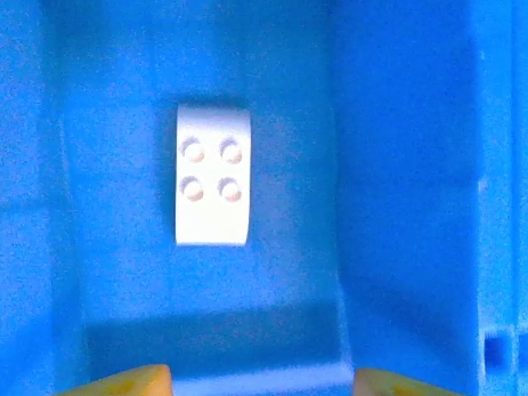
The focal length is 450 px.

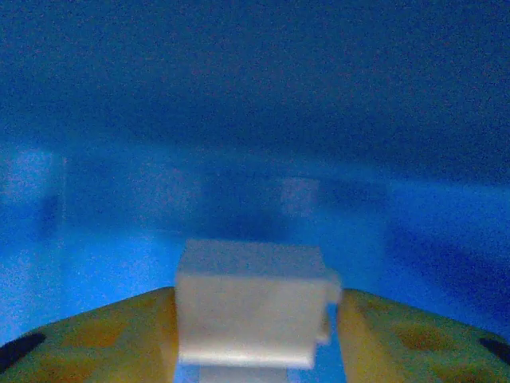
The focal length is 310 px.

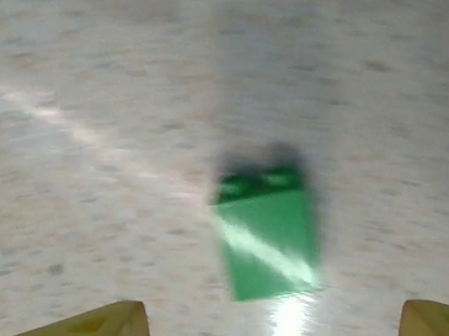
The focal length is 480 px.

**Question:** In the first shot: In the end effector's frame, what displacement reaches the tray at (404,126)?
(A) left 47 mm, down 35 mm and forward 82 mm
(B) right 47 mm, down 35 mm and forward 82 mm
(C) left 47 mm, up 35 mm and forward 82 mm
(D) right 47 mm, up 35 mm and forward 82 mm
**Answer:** D

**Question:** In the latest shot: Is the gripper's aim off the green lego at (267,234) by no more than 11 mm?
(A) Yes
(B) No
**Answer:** B

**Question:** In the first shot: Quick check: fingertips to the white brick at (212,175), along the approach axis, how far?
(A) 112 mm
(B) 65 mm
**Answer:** A

